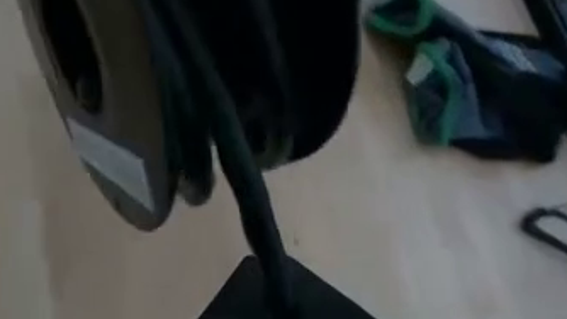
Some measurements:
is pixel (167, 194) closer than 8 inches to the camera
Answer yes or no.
yes

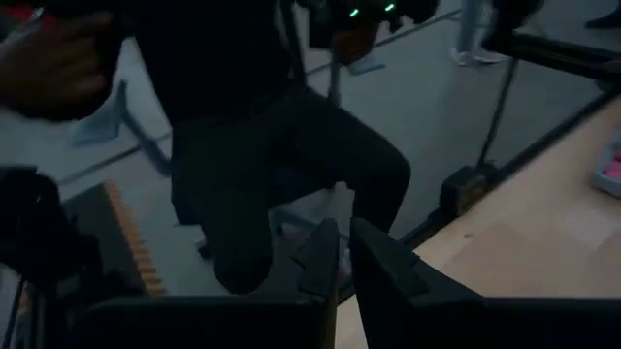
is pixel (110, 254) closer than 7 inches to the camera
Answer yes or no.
no

